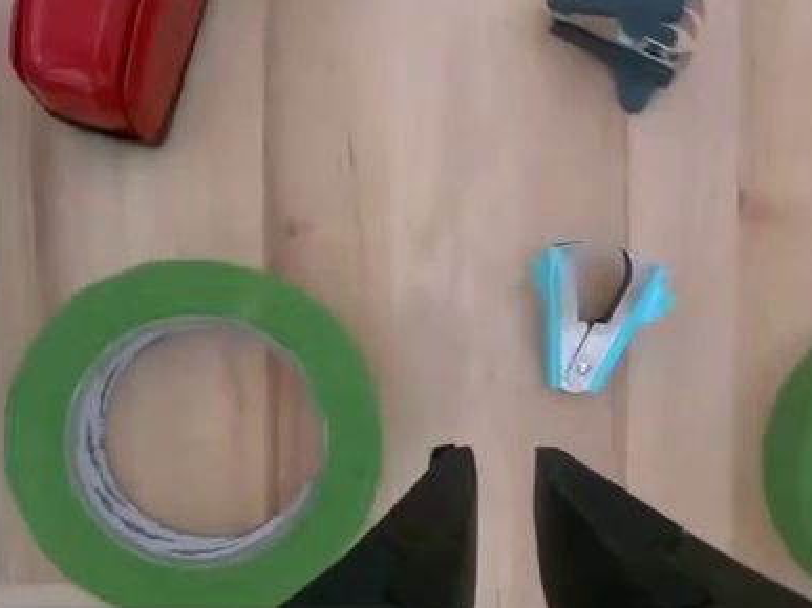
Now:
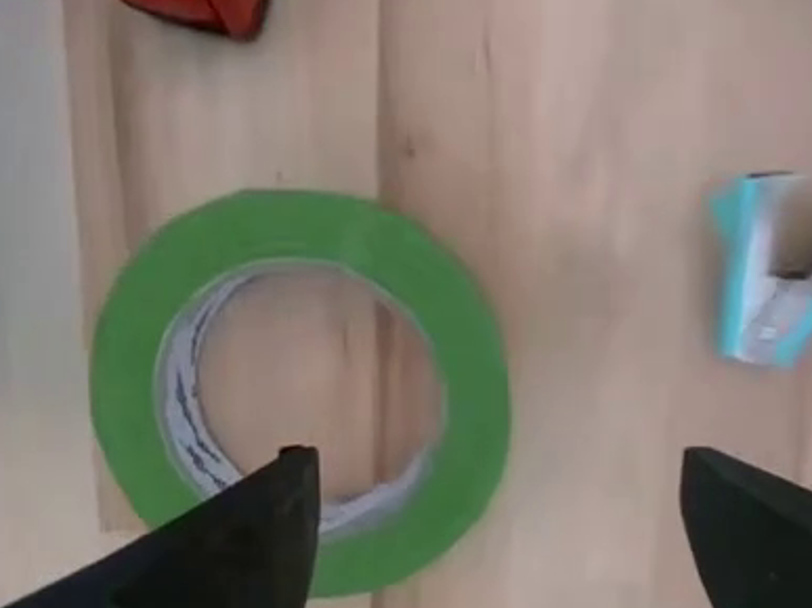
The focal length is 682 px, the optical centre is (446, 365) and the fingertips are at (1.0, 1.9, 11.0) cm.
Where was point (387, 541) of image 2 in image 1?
[270, 566]
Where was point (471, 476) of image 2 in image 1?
[350, 502]
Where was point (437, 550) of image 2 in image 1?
[319, 570]
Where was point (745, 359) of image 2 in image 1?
[568, 389]
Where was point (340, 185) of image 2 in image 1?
[233, 258]
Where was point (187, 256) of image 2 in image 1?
[97, 317]
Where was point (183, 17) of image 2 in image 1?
[101, 126]
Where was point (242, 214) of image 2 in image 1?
[147, 281]
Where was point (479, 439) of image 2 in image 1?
[356, 468]
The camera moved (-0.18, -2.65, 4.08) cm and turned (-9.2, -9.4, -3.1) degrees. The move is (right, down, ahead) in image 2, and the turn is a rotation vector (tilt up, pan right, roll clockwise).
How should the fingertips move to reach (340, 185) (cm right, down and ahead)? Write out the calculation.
In image 1: (233, 258)
Lens distortion: small
Without the rotation = (233, 258) rotated by (9.2, 9.4, 3.1) degrees = (354, 139)
Disparity in y = 139 - 185 = -46 px
Pixels from centre = 139 - 365 = -226 px
Depth = (focal length * move down - pixels from centre * move ahead) / disparity = (682 * (-2.65) - (-226) * 4.08) / (-46) = (-1807.3 - (-922.08)) / (-46) = -885.22 / (-46) = 19.2 cm
Right of the camera = (x - centre x) * depth / focal length = (340 - 446) * 19.2 / 682 = -3.0 cm
Down from the camera = (y - centre y) * depth / focal length = (185 - 365) * 19.2 / 682 = -5.1 cm
Offset = (right, down, depth) - fingertips = (-3.0, -5.1, 19.2) - (1.0, 1.9, 11.0) = (-4.0, -7.0, 8.2) cm
Between the fingers? no
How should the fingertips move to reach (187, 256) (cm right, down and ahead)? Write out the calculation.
In image 1: (97, 317)
Lens distortion: small
Without the rotation = (97, 317) rotated by (9.2, 9.4, 3.1) degrees = (227, 196)
Disparity in y = 196 - 256 = -60 px
Pixels from centre = 196 - 365 = -169 px
Depth = (focal length * move down - pixels from centre * move ahead) / disparity = (682 * (-2.65) - (-169) * 4.08) / (-60) = (-1807.3 - (-689.52)) / (-60) = -1117.78 / (-60) = 18.6 cm
Right of the camera = (x - centre x) * depth / focal length = (187 - 446) * 18.6 / 682 = -7.1 cm
Down from the camera = (y - centre y) * depth / focal length = (256 - 365) * 18.6 / 682 = -3.0 cm
Offset = (right, down, depth) - fingertips = (-7.1, -3.0, 18.6) - (1.0, 1.9, 11.0) = (-8.1, -4.9, 7.6) cm
Between the fingers? no
